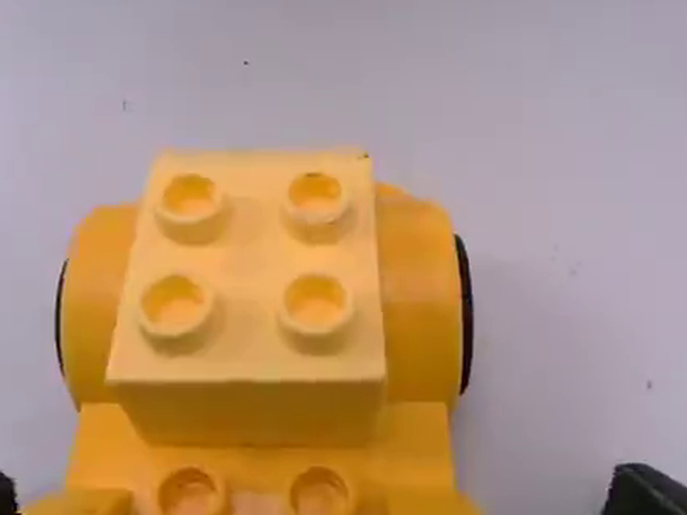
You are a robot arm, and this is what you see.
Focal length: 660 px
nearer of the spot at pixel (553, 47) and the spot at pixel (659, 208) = spot at pixel (659, 208)
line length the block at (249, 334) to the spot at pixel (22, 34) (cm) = 14
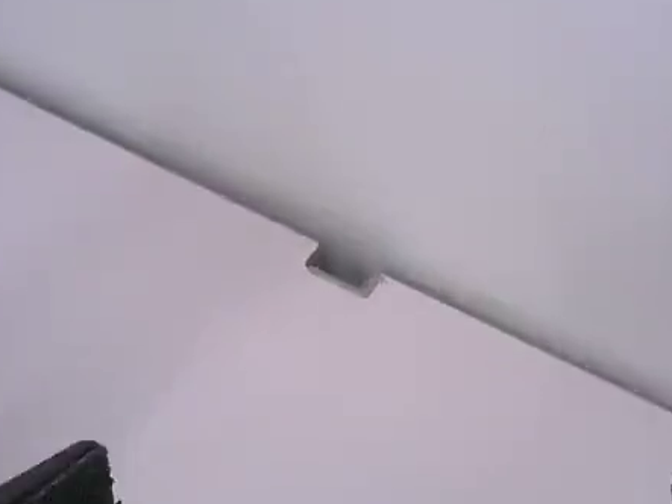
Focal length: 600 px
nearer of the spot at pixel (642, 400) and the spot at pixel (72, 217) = spot at pixel (642, 400)
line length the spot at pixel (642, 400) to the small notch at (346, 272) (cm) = 27
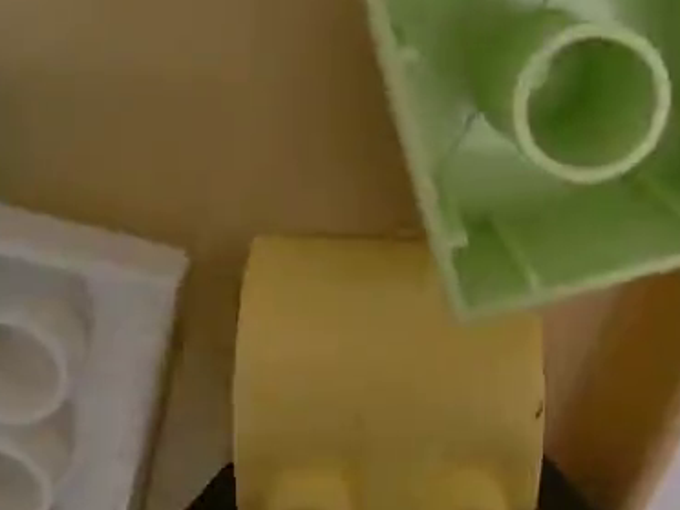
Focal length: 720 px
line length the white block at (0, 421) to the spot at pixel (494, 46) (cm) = 7
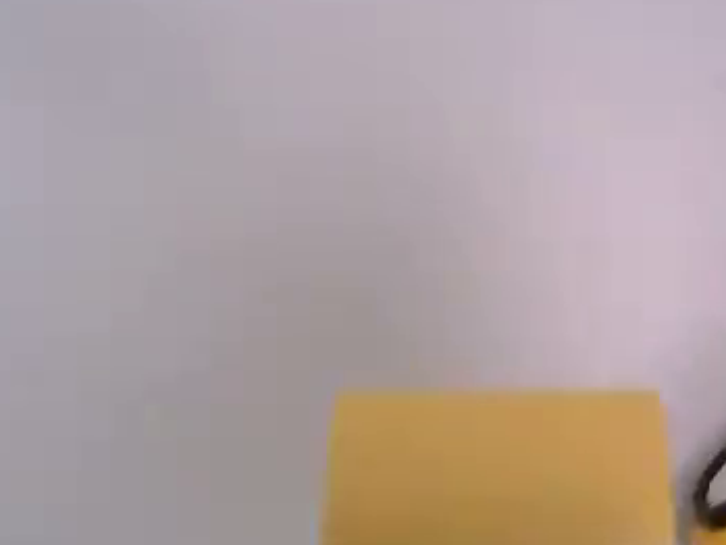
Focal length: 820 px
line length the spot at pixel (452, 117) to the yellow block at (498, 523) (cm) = 15
